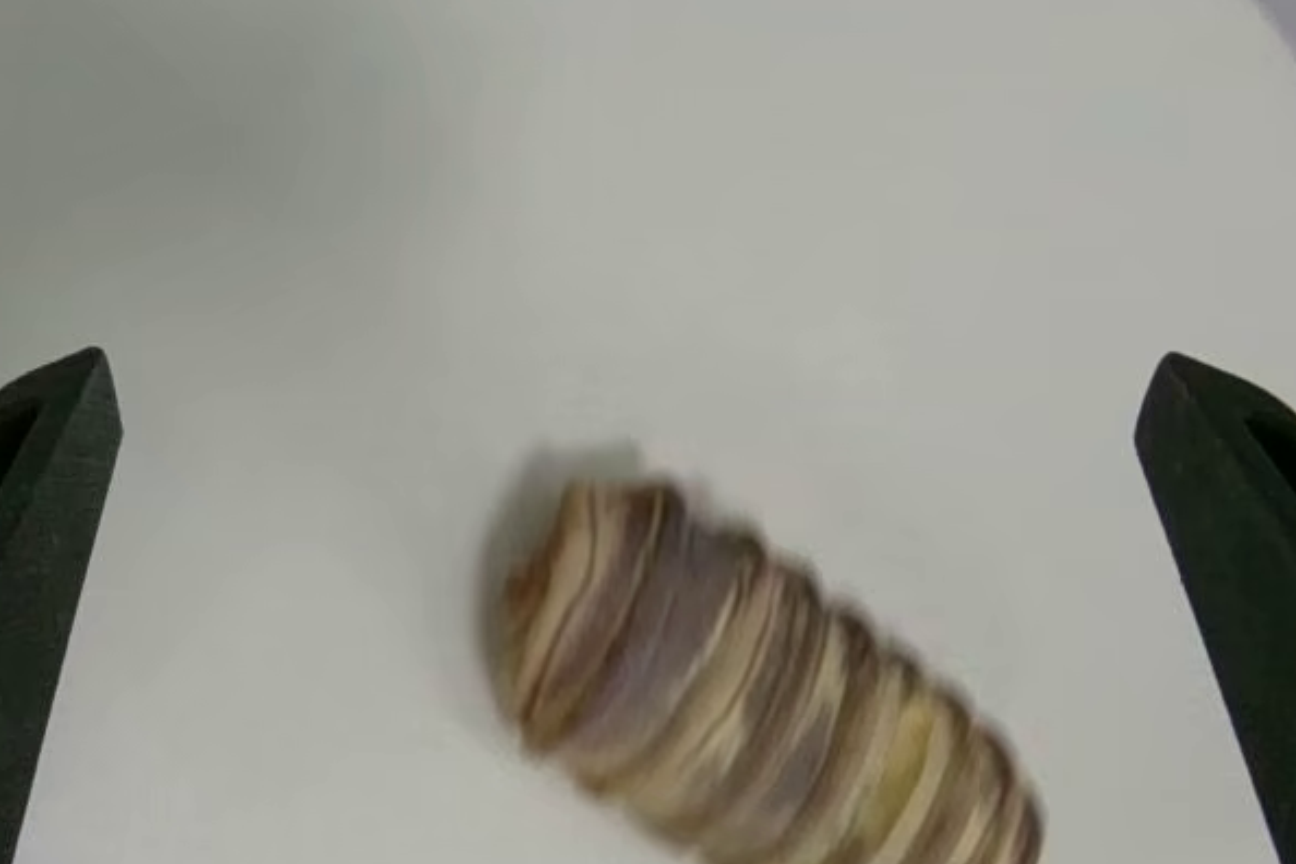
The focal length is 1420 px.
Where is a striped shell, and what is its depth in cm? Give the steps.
Position in the image: (764, 725)
Opposite edges: (679, 849), (851, 604)
Size in the image = √((851 - 679)² + (849 - 604)²) = 299 px
True size ≈ 6.9 cm
Depth = focal length × true size / size in the image = 1420 × 6.9 / 299 = 32.8 cm
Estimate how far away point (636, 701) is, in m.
0.30
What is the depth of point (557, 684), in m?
0.30
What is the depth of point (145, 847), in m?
0.30
